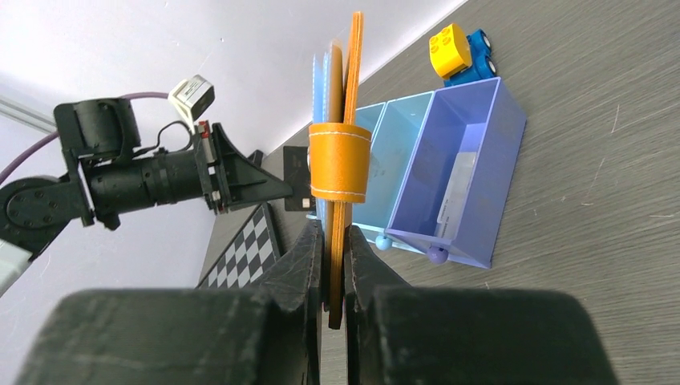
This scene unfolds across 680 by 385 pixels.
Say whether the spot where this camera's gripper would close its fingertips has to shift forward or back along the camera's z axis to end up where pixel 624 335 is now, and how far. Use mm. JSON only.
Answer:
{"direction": "forward", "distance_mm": 86}

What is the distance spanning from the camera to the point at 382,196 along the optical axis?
0.439m

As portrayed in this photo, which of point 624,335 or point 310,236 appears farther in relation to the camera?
point 624,335

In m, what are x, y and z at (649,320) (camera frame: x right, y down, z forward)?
(0.206, 0.085, 0.230)

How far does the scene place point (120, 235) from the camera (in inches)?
32.97

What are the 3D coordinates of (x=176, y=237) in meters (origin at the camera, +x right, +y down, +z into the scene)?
(-0.447, 0.117, 0.929)

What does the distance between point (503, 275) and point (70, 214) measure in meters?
0.406

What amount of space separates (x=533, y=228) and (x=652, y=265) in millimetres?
85

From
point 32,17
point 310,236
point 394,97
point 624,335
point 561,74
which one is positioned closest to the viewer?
point 310,236

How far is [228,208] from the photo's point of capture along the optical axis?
400mm

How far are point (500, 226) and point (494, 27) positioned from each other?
284 mm

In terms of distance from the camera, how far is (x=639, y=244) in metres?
0.250

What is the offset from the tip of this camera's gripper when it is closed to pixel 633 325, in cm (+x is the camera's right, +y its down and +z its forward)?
(20.2, 7.3, 8.5)

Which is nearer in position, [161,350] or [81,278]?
[161,350]

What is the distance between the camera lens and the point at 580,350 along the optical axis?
30mm

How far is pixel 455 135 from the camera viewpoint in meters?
0.397

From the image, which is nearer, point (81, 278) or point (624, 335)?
point (624, 335)

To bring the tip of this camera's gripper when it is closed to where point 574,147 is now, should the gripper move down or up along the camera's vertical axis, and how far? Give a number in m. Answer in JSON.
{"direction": "up", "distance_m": 0.058}

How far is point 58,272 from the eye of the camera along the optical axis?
72.6 centimetres

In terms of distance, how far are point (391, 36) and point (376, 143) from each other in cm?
28.8

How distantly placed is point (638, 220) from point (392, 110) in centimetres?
27.2

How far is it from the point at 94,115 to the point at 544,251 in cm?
43.7

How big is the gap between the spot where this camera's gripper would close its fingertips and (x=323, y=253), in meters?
0.032

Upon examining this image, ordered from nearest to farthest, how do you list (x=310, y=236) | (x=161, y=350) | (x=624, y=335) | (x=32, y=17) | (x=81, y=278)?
1. (x=161, y=350)
2. (x=310, y=236)
3. (x=624, y=335)
4. (x=32, y=17)
5. (x=81, y=278)

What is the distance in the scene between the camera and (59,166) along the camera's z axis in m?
0.796

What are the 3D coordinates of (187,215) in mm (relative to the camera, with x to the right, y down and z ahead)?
(-438, 62, 978)

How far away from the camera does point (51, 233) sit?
1.044 feet
